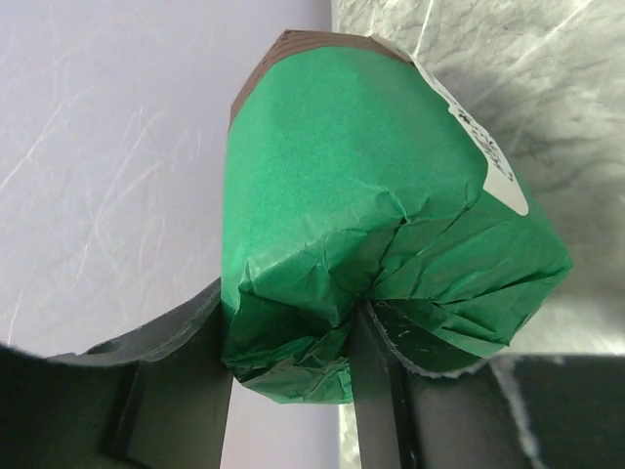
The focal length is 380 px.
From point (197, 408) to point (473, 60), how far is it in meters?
0.20

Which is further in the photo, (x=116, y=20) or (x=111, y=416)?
(x=116, y=20)

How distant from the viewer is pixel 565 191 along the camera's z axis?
6.36 inches

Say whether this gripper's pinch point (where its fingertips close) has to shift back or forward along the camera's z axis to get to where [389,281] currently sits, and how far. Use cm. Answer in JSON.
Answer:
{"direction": "back", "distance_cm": 4.0}

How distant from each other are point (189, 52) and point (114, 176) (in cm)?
9.3

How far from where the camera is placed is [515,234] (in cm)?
10.5

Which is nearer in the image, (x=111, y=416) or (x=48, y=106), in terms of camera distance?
(x=111, y=416)

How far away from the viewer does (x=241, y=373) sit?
118 millimetres

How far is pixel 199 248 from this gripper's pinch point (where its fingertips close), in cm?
12.3

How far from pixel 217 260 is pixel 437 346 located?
0.662 ft

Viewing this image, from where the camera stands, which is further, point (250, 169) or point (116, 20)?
point (116, 20)

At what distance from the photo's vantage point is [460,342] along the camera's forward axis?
0.437 feet

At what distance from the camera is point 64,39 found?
0.658 ft

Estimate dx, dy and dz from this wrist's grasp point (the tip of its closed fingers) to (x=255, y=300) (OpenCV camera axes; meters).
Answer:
(-0.009, -0.001, -0.049)

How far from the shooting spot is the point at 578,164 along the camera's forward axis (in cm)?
15.7

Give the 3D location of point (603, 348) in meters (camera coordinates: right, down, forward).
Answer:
(0.120, 0.046, 0.155)

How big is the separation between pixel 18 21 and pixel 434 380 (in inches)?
9.78

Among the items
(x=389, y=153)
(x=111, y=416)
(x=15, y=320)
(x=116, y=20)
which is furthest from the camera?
(x=116, y=20)

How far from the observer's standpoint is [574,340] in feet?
0.53

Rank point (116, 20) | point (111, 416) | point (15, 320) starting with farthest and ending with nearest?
point (116, 20), point (15, 320), point (111, 416)

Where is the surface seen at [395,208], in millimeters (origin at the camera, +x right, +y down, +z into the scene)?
(20, -7, 92)

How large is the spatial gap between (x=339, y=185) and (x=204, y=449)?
0.240ft

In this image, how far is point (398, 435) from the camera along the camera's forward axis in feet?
0.21

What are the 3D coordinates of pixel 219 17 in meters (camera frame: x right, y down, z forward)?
(-0.061, -0.146, 0.252)

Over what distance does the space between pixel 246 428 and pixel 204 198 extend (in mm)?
171

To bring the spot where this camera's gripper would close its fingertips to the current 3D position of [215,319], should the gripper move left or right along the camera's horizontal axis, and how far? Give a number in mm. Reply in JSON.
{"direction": "left", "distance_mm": 20}

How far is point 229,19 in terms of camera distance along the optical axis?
0.839ft
